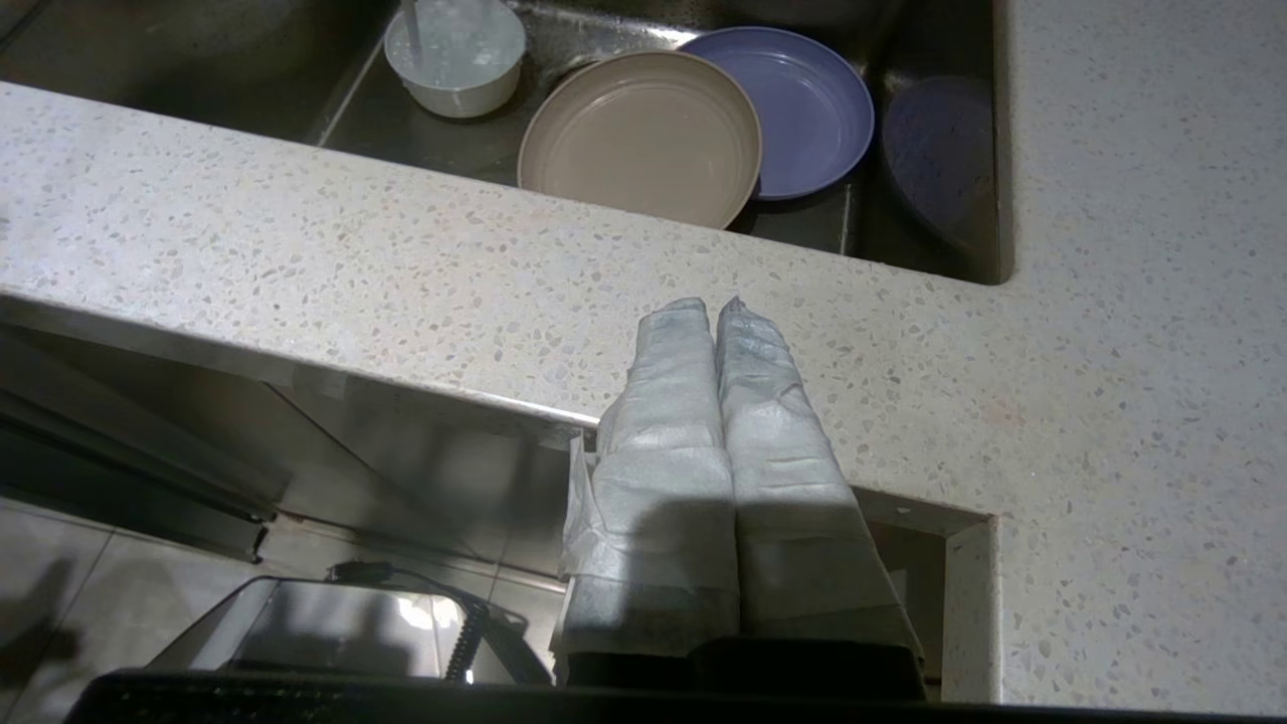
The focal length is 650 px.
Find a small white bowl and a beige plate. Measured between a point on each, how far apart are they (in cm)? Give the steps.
Small white bowl: pixel (463, 83), depth ≈ 54.0 cm
Beige plate: pixel (640, 142), depth ≈ 51.5 cm
Gap in the image plane ≈ 16.1 cm
Depth gap = 54.0 − 51.5 = 2.5 cm
Total distance = √(gap in the image plane² + depth gap²) = √(16.1² + 2.5²) = 16.3 cm
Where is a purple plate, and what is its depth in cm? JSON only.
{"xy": [810, 99], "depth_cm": 56.0}
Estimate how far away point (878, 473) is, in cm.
23.1
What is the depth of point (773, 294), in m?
0.26
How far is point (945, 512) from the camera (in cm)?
23.1
